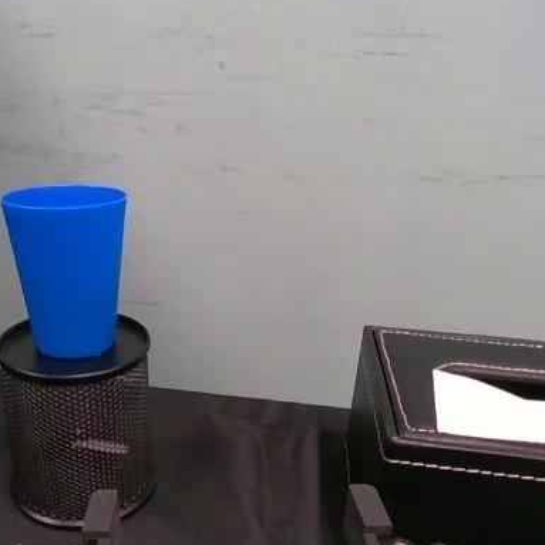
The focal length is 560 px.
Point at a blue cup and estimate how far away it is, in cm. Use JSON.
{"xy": [64, 226], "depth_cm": 26.0}
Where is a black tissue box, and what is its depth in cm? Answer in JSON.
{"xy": [544, 521], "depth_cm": 23.4}
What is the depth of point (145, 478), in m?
0.34
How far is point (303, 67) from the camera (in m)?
0.62
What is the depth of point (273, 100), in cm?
63.9
